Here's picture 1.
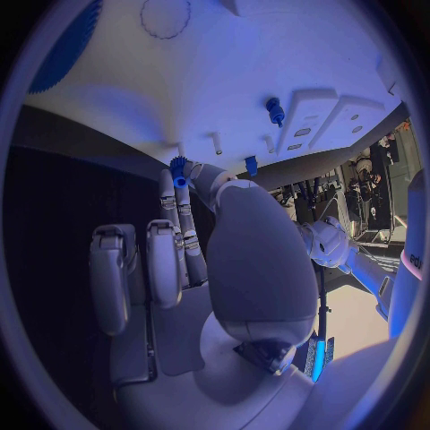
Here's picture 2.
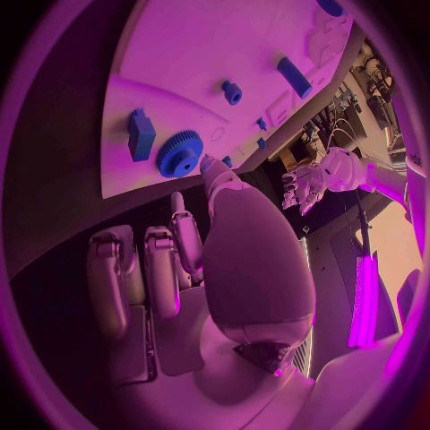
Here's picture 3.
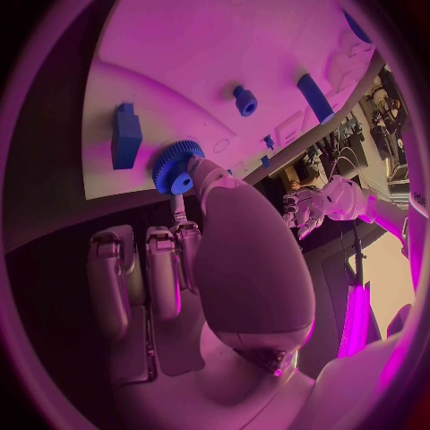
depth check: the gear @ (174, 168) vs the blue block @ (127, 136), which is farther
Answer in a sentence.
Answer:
That would be the gear.
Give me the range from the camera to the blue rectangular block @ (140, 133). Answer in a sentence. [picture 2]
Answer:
It's about 2.4 inches away.
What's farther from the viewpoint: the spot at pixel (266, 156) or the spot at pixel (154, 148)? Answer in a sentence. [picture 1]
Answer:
I think the spot at pixel (266, 156).
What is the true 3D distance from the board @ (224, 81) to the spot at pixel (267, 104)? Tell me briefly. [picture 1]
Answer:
About 1.9 inches.
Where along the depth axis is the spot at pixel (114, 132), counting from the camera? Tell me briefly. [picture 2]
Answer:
Close to 2.6 inches.
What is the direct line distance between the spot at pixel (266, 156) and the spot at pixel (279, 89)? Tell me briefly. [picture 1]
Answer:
5.1 inches
